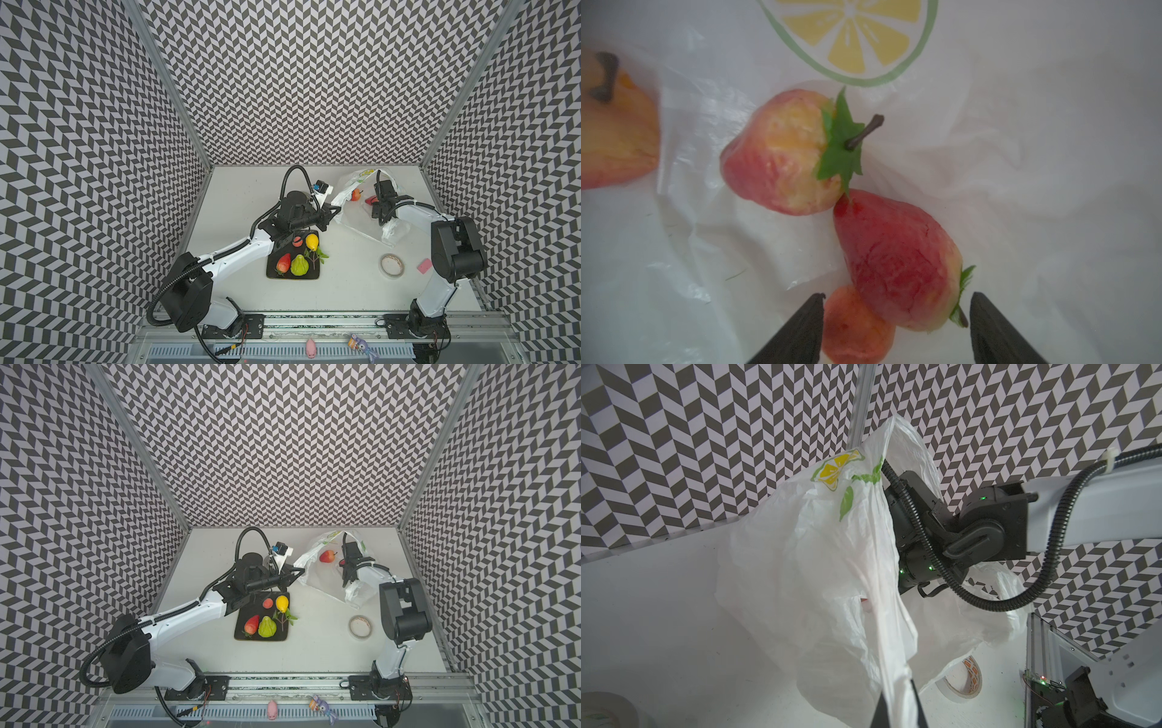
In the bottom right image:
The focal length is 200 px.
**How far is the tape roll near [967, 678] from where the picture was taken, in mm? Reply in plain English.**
The tape roll near [967, 678] appears at a camera distance of 392 millimeters.

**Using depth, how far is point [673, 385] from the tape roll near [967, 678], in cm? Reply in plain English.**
The estimated distance from the tape roll near [967, 678] to point [673, 385] is 65.7 centimeters.

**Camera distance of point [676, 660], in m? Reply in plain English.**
From where the picture was taken, point [676, 660] is about 0.262 meters away.

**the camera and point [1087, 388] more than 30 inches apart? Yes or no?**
No

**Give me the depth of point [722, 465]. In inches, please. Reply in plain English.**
Point [722, 465] is at a depth of 15.5 inches.

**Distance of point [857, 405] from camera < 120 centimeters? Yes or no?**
Yes

